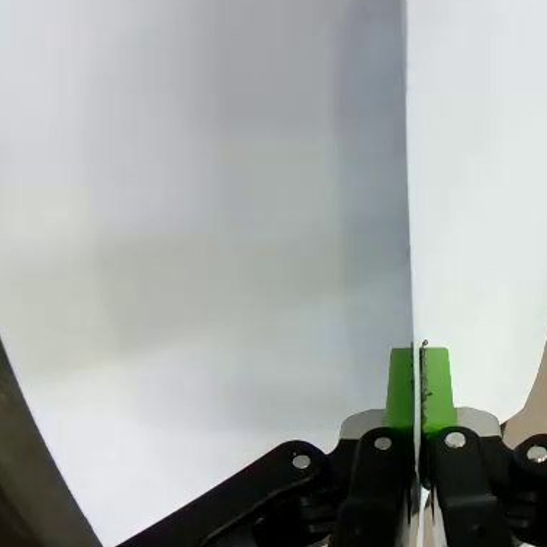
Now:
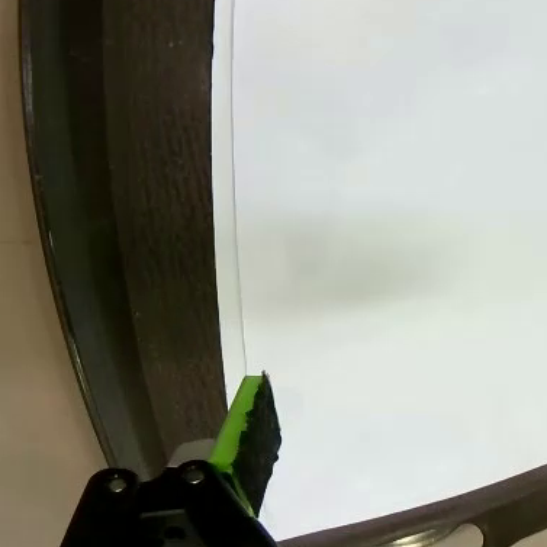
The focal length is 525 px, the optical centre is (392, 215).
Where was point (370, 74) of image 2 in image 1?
[108, 39]
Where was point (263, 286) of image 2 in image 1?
[33, 291]
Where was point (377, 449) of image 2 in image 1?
[211, 451]
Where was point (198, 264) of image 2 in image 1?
out of view
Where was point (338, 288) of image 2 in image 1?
[114, 283]
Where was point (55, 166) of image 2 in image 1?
out of view
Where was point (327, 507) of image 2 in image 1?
hidden
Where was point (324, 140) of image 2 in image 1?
[65, 120]
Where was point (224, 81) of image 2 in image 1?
out of view
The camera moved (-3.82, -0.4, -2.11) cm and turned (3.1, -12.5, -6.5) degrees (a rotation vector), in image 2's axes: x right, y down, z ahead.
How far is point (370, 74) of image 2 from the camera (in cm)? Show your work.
Match in image 1: (108, 39)
Lens distortion: too large to triangulate
Depth ≈ 16.7 cm
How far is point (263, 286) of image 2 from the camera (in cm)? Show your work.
Match in image 1: (33, 291)
Lens distortion: too large to triangulate
Depth ≈ 17.8 cm
